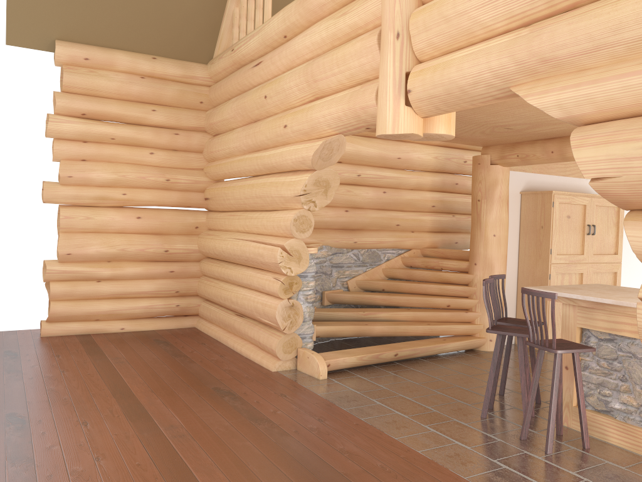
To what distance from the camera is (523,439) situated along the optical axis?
481 centimetres

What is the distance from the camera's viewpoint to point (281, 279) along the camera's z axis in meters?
6.76

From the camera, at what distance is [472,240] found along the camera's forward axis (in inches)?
332

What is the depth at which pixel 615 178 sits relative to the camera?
2997mm

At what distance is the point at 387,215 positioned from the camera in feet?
29.3

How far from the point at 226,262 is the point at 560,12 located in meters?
6.12

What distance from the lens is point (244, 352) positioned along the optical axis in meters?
7.47

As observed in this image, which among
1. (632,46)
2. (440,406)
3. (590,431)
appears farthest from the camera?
(440,406)

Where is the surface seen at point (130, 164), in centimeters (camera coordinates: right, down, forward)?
(-301, -120, 876)

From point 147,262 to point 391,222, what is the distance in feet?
13.2

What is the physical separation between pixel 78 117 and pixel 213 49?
2.41 m

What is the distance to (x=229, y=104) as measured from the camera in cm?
828

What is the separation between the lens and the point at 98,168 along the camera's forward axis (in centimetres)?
847

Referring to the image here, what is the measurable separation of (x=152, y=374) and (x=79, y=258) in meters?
2.87

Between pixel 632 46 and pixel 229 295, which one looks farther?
pixel 229 295

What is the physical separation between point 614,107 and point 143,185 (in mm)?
7276

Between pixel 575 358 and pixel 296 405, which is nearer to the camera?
pixel 575 358

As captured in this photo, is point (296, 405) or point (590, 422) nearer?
point (590, 422)

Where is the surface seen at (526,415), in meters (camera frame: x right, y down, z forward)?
(1.77, 1.51, 4.80)

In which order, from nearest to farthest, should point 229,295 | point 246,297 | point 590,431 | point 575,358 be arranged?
point 575,358
point 590,431
point 246,297
point 229,295

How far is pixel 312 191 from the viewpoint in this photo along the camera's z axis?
6481 millimetres

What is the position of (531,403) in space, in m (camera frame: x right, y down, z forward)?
(1.82, 1.40, 4.80)

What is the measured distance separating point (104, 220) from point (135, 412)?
4.23m
